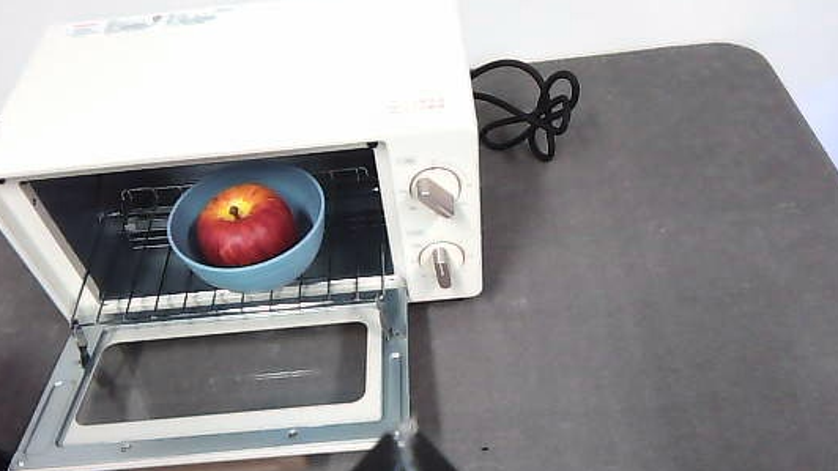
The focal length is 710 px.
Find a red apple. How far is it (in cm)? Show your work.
Location: (244, 224)
Edges: (196, 244), (289, 207)
Size in pixels = √((289 - 196)² + (244 - 207)²) = 100 px
Actual size ≈ 7.5 cm
Distance from the camera = focal length · actual size / size in pixels = 710 · 7.5 / 100 = 53.2 cm
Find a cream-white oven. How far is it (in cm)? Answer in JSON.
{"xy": [238, 70], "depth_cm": 54.3}
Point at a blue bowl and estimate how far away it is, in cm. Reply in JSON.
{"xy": [254, 267], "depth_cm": 50.5}
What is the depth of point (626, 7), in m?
0.837
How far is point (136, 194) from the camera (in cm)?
62.9
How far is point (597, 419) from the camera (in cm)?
55.7
